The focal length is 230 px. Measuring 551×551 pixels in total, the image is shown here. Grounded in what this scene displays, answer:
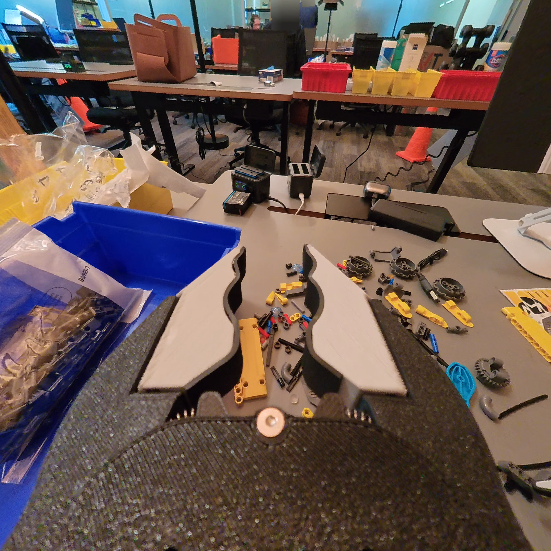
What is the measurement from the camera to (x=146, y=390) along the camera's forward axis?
0.06m

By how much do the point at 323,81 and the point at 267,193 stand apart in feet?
4.16

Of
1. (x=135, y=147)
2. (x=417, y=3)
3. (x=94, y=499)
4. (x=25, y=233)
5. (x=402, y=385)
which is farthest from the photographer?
(x=417, y=3)

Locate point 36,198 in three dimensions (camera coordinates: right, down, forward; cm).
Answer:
(-40.6, -13.1, 39.3)

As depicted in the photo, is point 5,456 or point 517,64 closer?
point 5,456

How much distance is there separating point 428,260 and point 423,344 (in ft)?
0.51

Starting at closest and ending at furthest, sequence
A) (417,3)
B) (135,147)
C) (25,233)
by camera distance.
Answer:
(25,233)
(135,147)
(417,3)

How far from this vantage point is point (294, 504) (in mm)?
41

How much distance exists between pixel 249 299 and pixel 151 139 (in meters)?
2.35

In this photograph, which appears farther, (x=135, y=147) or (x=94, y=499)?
(x=135, y=147)

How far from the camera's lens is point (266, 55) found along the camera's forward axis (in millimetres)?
2070

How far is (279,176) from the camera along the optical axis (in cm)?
59.0

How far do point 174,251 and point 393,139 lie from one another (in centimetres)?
405.7

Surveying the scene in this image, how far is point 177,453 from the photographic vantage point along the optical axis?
4.7 cm

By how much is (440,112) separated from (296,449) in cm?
228.0

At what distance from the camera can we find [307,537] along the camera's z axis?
0.124ft

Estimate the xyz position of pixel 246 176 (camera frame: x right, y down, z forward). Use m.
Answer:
(-0.058, -0.199, 0.469)

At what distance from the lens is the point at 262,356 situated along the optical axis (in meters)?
0.25

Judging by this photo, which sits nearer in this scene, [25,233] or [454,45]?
[25,233]

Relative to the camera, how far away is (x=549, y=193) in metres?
2.23

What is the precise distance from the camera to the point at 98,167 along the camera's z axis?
37.4 centimetres

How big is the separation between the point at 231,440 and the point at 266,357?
8.33 inches

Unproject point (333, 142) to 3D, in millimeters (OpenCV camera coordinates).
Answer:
(788, -1835, 3207)
